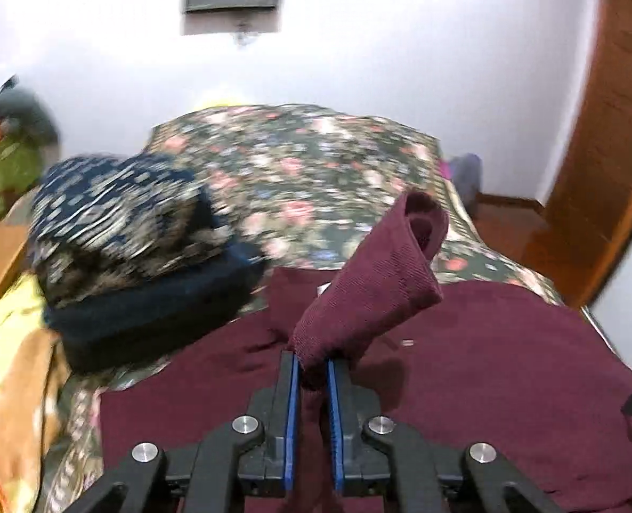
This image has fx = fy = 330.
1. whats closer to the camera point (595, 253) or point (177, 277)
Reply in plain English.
Between point (595, 253) and point (177, 277), the lens is nearest to point (177, 277).
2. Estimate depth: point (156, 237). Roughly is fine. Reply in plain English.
The depth at point (156, 237) is 0.26 m.
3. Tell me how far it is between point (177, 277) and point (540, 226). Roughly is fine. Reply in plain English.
Measured point to point, point (177, 277) and point (540, 226) are 2.24 m apart.
